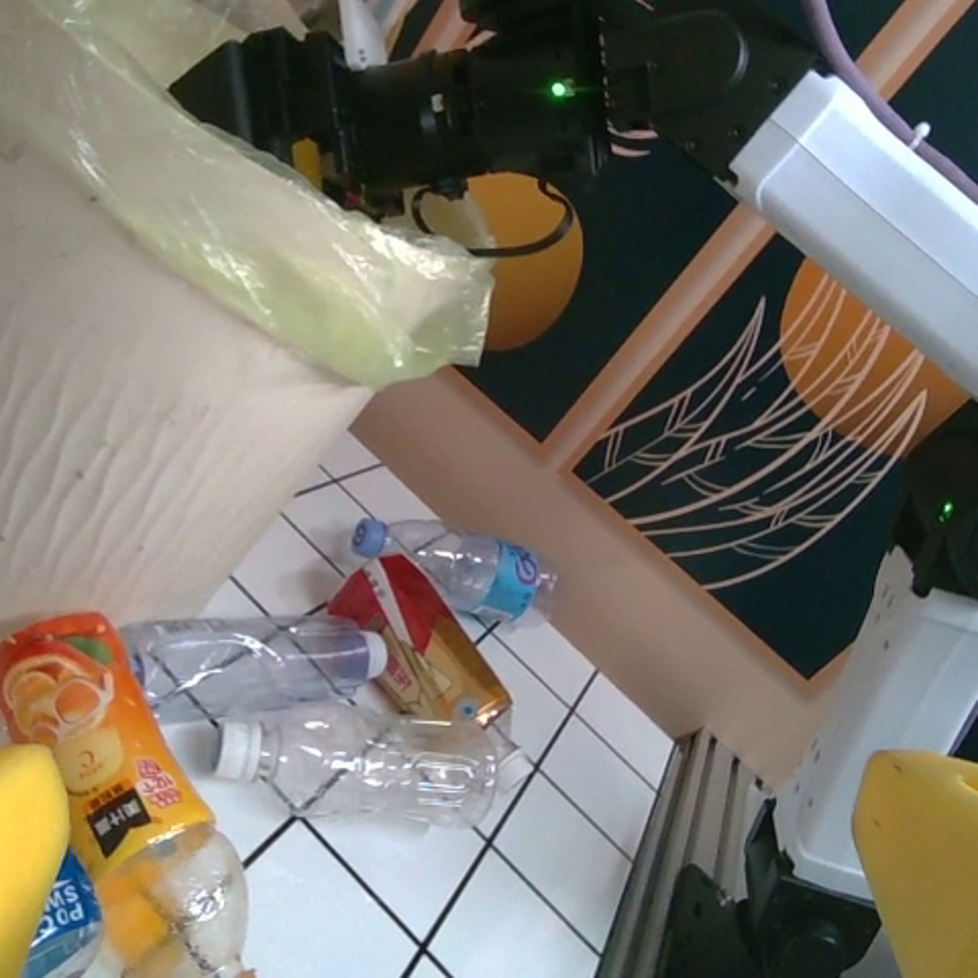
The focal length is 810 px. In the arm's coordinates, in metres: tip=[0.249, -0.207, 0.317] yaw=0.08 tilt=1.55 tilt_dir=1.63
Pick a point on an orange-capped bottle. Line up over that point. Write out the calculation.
Orange-capped bottle: pixel (151, 846)
Going straight down, the gripper lands: below the picture
Gap right in the picture ≈ 0.014 m
Gap up in the picture ≈ 0.158 m
Picture right, in the arm's axes = (cos(yaw), sin(yaw)) = (cos(0.08), sin(0.08)) = (0.997, 0.080)
Picture up, in the arm's axes = (-sin(yaw), cos(yaw)) = (-0.080, 0.997)
Move = gap right × picture right + gap up × picture up = 0.014 × (0.997, 0.080) + 0.158 × (-0.080, 0.997) = (0.001, 0.159) m
Goal = tip + move = (0.249, -0.207) + (0.001, 0.159) = (0.250, -0.048) m
Length of the move = √(0.001² + 0.159²) = 0.159 m
Already lined up (within 0.02 m)? 0.159 ≥ 0.02, so no
